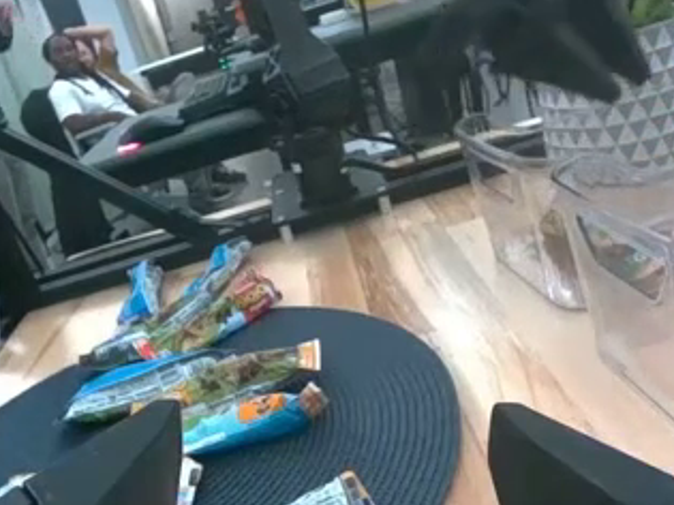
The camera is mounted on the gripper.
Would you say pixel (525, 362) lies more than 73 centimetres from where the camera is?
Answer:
no
